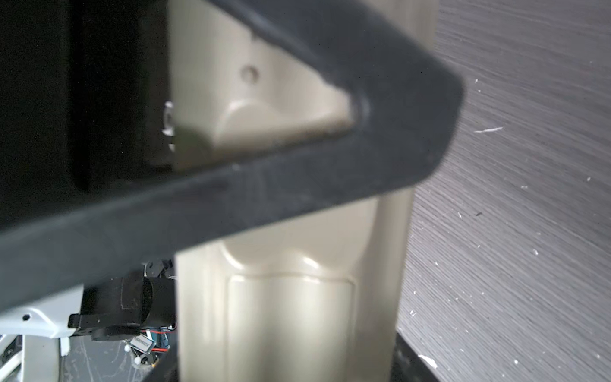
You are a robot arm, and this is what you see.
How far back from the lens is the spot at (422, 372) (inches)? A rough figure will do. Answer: approximately 3 in
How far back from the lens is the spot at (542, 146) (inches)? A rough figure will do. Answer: approximately 11 in
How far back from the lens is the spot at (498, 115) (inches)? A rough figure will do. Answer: approximately 12 in
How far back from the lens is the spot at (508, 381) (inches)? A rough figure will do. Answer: approximately 10 in
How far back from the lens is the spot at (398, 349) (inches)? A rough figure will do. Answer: approximately 3 in
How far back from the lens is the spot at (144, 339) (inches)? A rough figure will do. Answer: approximately 16 in
